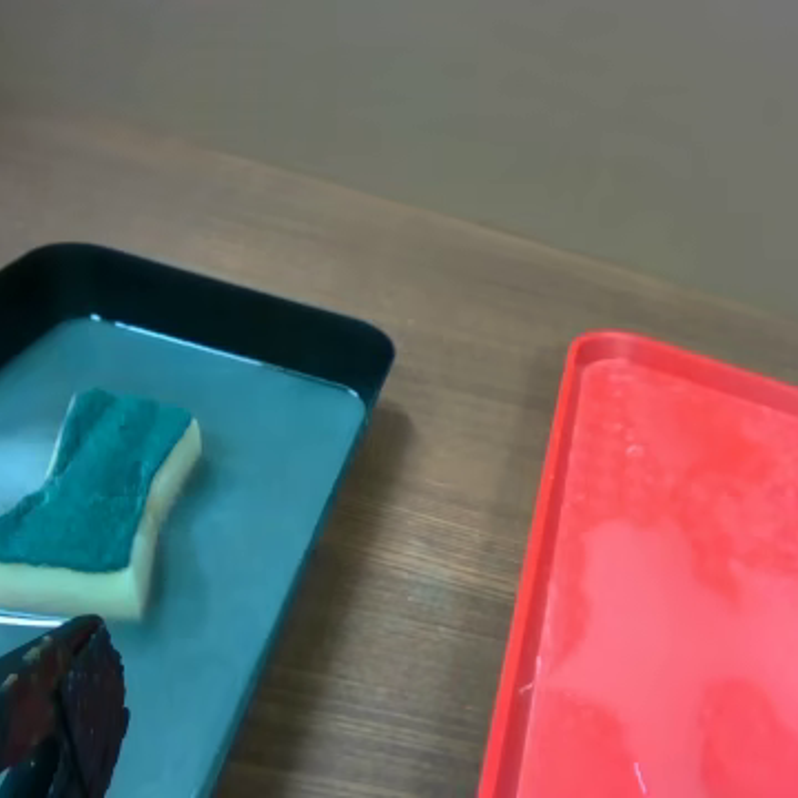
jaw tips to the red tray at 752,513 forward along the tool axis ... 253 mm
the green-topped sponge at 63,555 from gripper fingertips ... 198 mm
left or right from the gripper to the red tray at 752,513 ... right
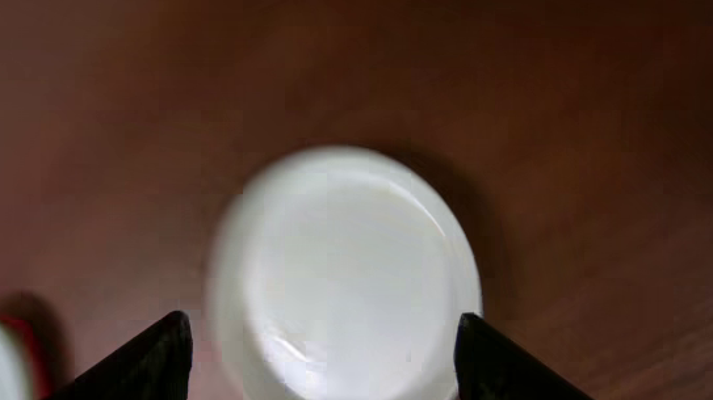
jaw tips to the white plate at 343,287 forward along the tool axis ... 156 mm
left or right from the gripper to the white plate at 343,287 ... right
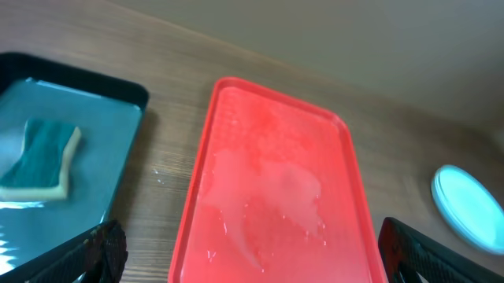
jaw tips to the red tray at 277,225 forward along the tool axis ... 204 mm
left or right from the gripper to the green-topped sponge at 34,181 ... left
